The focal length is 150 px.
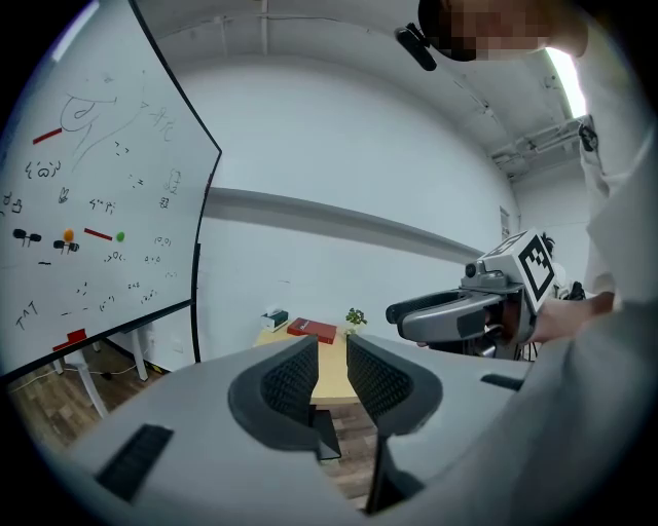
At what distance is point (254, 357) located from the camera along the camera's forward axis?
0.073 metres

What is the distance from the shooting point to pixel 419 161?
1.007 meters

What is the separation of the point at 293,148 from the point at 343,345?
1.150 meters

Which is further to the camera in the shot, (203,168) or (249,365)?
(203,168)

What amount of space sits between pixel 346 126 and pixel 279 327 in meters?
1.353

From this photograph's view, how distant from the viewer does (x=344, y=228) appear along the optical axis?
102.9cm

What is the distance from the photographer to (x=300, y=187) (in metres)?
0.810

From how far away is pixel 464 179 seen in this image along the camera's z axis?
3.809 feet

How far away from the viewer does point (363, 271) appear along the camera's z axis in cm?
106.4

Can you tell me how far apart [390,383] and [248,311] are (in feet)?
3.414

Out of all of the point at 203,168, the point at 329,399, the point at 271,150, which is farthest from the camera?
the point at 271,150

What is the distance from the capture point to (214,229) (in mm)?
849

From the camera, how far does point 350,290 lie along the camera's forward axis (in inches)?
41.10

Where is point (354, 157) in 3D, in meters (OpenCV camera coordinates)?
(0.149, -0.666, 0.878)

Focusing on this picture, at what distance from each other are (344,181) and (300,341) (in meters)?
0.943

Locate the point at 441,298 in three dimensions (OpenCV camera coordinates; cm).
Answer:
(14.1, 4.7, 17.1)

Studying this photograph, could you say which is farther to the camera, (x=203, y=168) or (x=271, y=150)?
(x=271, y=150)

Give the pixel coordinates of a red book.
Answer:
(311,331)
